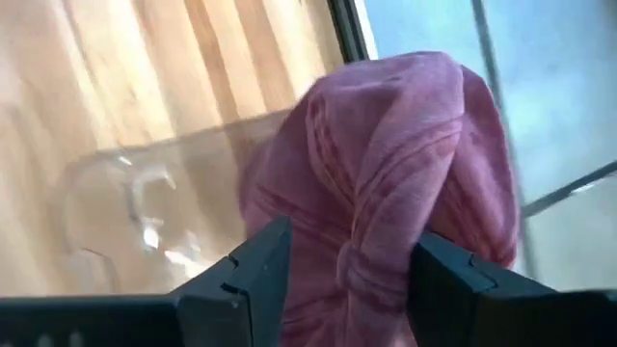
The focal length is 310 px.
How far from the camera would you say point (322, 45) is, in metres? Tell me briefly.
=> From the lens, point (322, 45) is about 0.324 metres away.
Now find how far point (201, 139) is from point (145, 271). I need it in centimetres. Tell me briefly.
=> distance from point (145, 271) to point (201, 139) is roughly 12.4 centimetres
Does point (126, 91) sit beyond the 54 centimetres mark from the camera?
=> no
